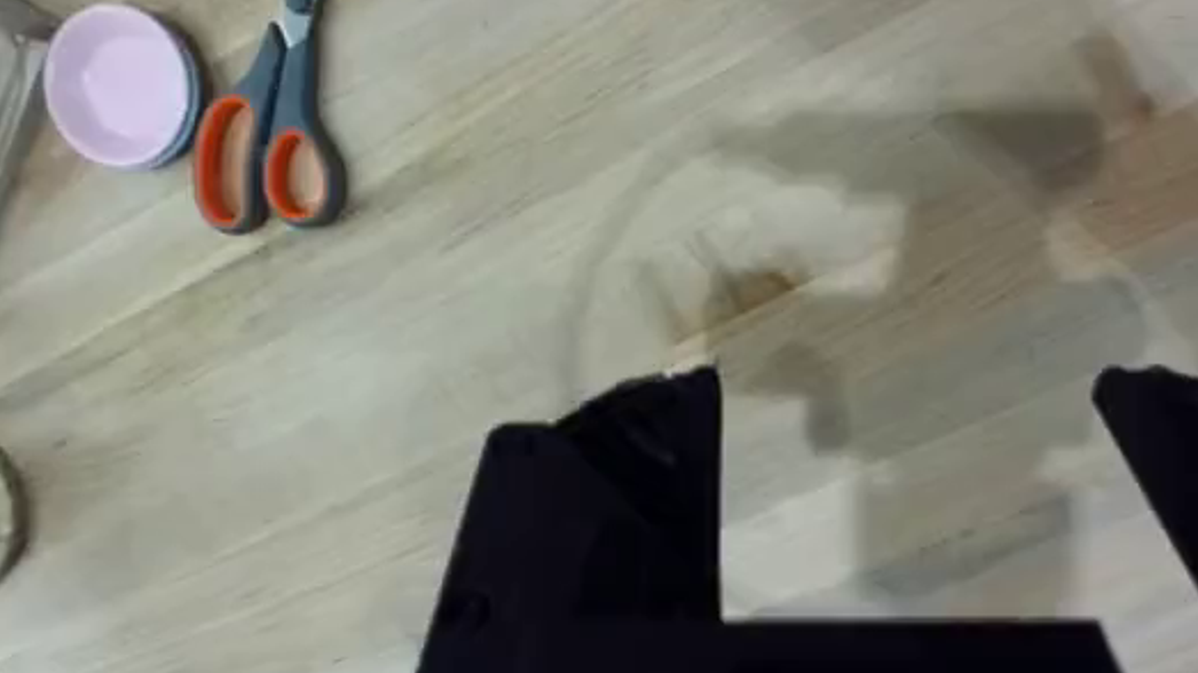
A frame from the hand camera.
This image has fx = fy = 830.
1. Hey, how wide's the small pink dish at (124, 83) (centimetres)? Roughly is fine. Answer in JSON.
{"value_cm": 9}
